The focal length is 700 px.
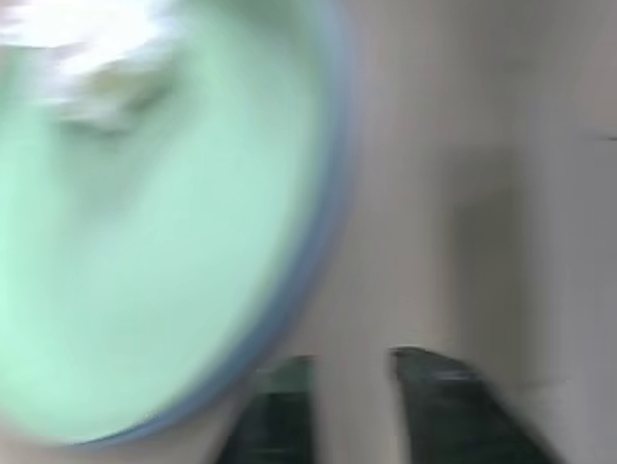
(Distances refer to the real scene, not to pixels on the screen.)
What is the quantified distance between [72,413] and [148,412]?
39 millimetres

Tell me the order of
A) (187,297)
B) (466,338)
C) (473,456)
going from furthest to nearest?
(187,297) > (466,338) > (473,456)

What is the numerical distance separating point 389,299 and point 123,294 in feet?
0.34

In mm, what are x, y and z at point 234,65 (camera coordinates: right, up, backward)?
(-25, 56, -240)

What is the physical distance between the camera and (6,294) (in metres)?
0.28

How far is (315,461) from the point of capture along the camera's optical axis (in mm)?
74

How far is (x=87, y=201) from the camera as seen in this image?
26.8 centimetres

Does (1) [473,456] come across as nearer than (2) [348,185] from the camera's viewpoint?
Yes

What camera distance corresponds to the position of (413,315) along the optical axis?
7.37 inches

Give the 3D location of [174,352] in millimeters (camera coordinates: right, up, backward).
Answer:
(-43, -39, -223)

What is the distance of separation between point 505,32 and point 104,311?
16.1cm

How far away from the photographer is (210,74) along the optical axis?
0.806 feet

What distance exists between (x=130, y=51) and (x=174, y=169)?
4.4 centimetres

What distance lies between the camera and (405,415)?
0.09 metres

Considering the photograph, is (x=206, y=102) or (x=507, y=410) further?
(x=206, y=102)

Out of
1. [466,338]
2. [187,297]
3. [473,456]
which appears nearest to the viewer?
[473,456]

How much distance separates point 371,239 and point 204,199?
0.07m

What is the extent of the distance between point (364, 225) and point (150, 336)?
3.29 inches

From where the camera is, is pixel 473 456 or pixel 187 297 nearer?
pixel 473 456

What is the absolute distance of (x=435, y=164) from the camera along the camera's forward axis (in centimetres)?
19.8

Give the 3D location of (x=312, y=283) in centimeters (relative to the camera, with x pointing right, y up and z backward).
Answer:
(0.1, -1.6, -20.7)

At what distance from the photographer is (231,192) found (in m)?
0.23

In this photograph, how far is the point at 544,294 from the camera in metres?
0.17
